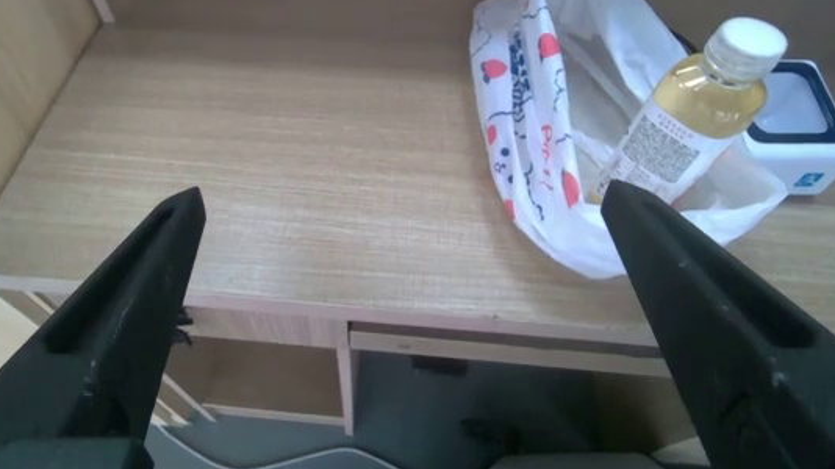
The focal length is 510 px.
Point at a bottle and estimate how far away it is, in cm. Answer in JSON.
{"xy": [705, 102], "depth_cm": 33.8}
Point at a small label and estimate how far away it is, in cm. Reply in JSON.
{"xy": [663, 157], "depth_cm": 37.5}
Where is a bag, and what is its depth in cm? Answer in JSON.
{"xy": [577, 50], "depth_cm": 53.2}
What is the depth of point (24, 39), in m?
0.477
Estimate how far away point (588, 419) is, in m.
1.037
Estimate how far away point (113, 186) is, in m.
0.463
